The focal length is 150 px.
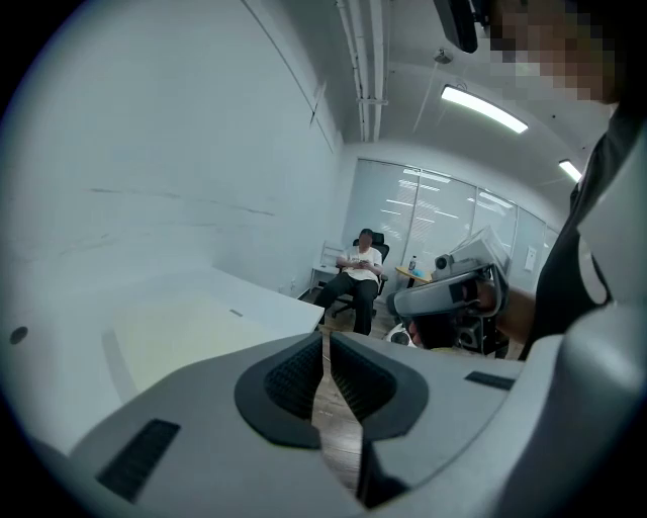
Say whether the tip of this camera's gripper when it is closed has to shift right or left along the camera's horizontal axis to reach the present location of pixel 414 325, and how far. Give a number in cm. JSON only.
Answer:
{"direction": "right", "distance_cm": 9.5}

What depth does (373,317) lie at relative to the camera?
6.501 feet

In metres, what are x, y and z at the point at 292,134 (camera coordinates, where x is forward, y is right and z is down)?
(0.999, -0.269, -0.974)

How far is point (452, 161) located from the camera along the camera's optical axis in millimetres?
1927

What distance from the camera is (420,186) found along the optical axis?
2.176 metres

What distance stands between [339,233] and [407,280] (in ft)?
4.715

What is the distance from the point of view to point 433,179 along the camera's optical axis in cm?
209.3

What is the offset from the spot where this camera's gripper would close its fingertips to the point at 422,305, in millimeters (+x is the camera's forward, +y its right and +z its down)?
(21, 84, -7)

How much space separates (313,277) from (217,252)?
1.834m

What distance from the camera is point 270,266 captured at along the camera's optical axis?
1211mm

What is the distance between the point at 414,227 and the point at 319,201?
1600mm

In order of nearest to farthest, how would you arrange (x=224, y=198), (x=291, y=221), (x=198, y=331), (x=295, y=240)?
(x=198, y=331) < (x=224, y=198) < (x=291, y=221) < (x=295, y=240)

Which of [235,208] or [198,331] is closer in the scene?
[198,331]

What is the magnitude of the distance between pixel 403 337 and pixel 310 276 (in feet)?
4.960

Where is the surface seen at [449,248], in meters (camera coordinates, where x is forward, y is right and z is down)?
(2.168, 2.064, -0.149)

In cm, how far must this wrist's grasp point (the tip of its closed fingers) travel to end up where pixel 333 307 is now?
204.8

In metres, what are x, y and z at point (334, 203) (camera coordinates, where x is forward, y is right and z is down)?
(2.548, 0.128, -0.923)

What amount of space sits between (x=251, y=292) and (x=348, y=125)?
3.187 meters

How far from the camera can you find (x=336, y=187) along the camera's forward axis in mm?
2506

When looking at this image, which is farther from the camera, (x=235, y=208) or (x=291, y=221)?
(x=291, y=221)

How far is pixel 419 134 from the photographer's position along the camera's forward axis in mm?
1997

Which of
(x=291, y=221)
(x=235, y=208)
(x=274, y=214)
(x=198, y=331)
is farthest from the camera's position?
(x=291, y=221)

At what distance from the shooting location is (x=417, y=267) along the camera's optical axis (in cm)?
235.4

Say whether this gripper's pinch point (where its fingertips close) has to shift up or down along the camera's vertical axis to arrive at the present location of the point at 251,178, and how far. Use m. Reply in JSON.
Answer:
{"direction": "up", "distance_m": 0.512}

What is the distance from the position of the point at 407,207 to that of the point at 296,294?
7.196ft

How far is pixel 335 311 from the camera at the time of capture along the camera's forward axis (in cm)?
183.0

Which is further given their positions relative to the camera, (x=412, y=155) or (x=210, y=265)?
(x=412, y=155)
